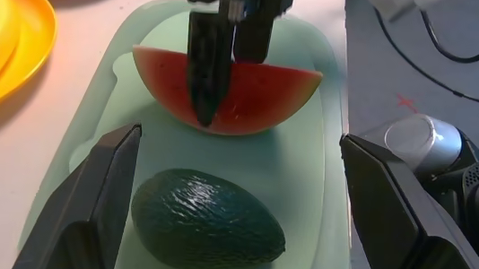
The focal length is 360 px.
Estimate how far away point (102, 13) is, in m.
0.349
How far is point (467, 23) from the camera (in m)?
1.662
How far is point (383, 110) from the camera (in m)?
1.364
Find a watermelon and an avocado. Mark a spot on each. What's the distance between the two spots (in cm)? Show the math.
Watermelon: at (266, 93), depth ≈ 20.9 cm
Avocado: at (198, 221), depth ≈ 16.2 cm
Offset across the image ≈ 7.3 cm
Depth offset = 20.9 − 16.2 = 4.7 cm
Distance = √(offset across the image² + depth offset²) = √(7.3² + 4.7²) = 8.7 cm
